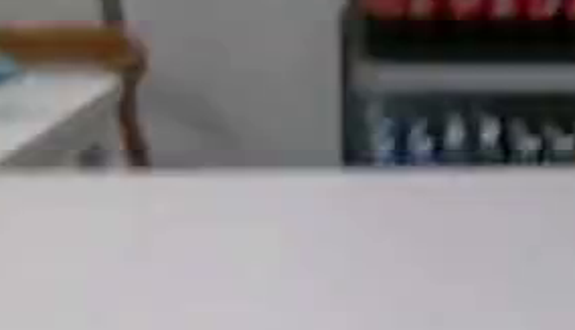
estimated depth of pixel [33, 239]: 50.5 centimetres
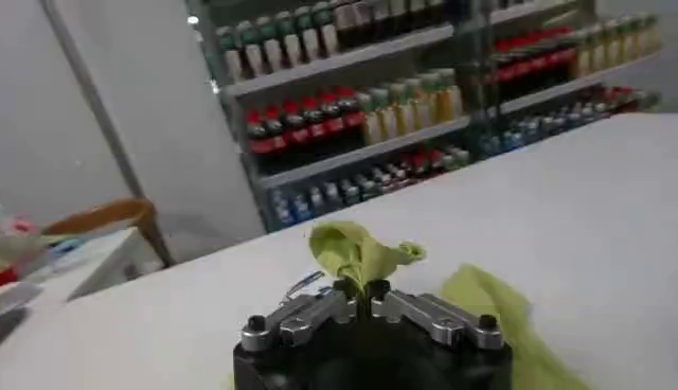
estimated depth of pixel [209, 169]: 182.7 centimetres
